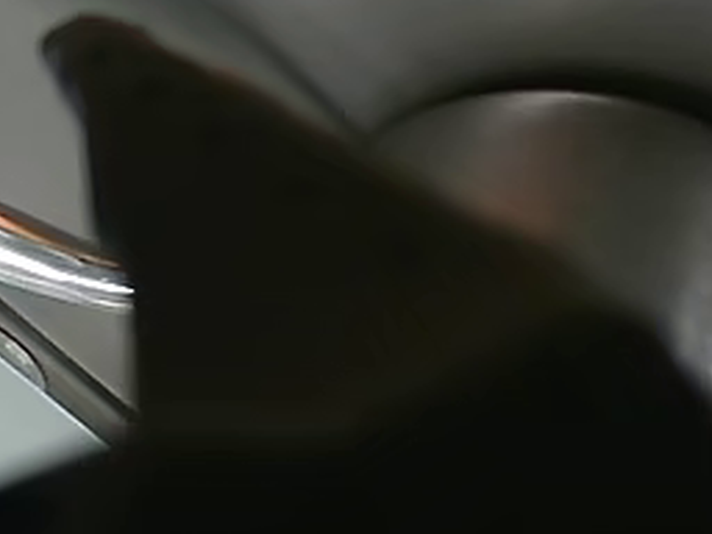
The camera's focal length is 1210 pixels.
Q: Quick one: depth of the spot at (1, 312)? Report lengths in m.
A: 0.584
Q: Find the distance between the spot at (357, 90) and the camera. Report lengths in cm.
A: 36.1
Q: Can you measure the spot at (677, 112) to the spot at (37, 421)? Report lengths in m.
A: 0.422
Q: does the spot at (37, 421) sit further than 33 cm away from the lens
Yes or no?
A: Yes.
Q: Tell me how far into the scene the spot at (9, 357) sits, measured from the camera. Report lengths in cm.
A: 60.7
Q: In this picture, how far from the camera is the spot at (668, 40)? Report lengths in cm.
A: 30.0
